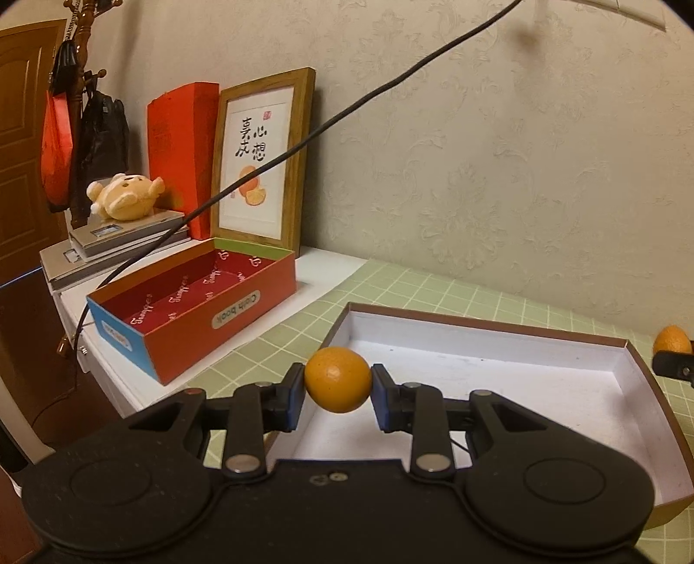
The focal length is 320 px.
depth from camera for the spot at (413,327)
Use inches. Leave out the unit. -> 13.1
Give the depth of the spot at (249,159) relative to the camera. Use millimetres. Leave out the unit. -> 593
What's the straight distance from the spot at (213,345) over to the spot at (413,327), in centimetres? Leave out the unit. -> 21.8
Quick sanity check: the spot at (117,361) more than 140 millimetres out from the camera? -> Yes
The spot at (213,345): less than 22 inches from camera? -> Yes
